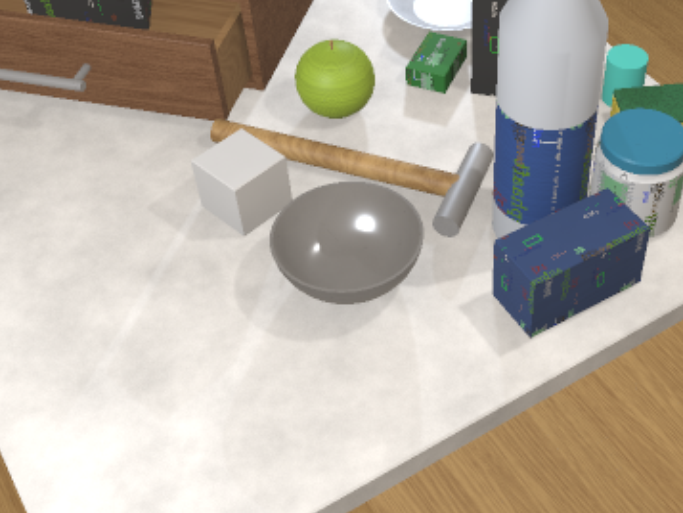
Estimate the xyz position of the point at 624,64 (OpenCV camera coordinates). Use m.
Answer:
(0.295, -0.201, 1.068)

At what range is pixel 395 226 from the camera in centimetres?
97.9

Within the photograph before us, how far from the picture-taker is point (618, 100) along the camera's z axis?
105.3 cm

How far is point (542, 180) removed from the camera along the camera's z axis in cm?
89.8

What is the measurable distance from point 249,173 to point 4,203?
0.26m

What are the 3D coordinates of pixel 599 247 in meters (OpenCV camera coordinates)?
(0.219, -0.008, 0.874)

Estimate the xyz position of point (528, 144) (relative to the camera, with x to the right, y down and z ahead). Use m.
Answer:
(0.158, -0.095, 0.873)

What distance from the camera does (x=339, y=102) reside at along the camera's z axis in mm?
1080

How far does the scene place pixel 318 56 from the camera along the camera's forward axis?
1.08m

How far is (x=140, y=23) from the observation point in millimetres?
1227

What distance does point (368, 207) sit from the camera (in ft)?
3.25

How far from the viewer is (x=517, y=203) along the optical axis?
0.93 metres

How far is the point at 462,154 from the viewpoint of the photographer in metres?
1.07
